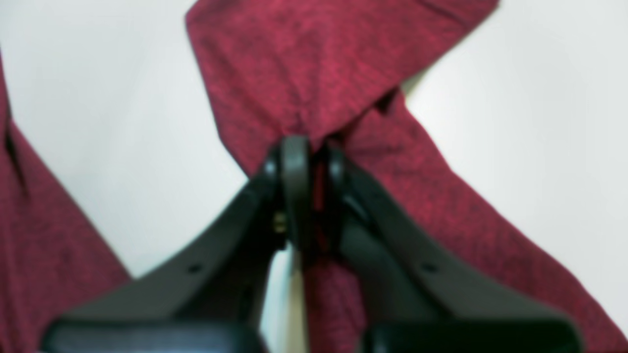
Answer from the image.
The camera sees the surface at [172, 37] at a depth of 14.8 cm.
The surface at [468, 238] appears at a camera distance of 11.1 cm.
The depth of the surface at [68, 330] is 3.7 cm.
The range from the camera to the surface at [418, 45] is 12.8 cm.
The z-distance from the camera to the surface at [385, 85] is 12.5 cm.
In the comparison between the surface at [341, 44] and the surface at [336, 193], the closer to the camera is the surface at [336, 193].
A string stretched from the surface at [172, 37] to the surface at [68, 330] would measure 15.5 cm.
